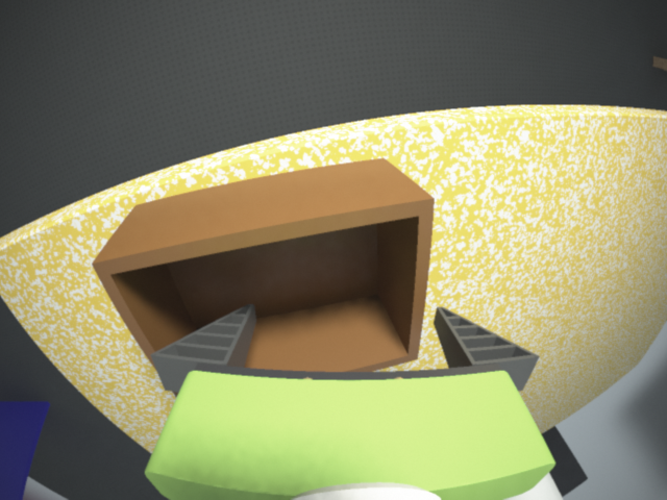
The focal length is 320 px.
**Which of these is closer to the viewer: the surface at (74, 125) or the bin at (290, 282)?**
The bin at (290, 282).

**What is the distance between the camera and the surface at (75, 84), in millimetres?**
Around 691 mm.

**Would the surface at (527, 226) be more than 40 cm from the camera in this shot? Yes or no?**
no

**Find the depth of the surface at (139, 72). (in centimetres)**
Roughly 74.1 cm from the viewpoint.

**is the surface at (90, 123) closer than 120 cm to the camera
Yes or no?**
yes

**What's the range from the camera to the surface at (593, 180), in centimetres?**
Looks like 20.6 cm.

